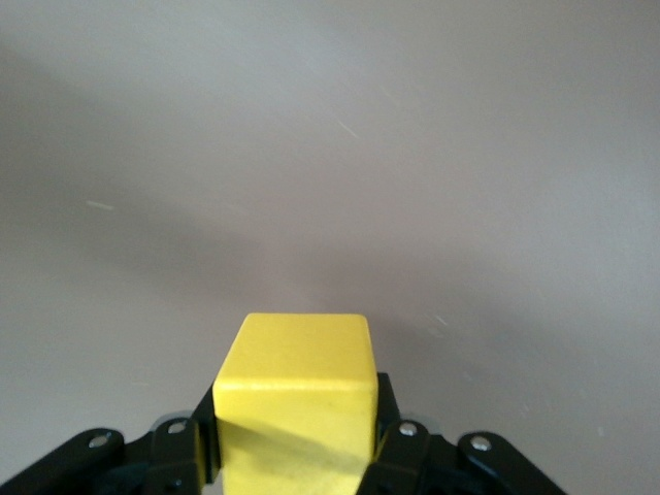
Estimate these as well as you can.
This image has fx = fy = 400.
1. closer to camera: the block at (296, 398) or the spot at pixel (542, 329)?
block at (296, 398)
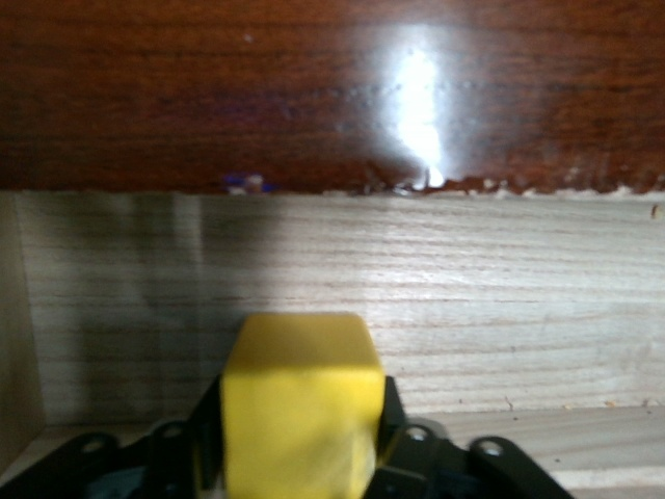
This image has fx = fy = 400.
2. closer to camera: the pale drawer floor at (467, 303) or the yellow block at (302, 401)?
yellow block
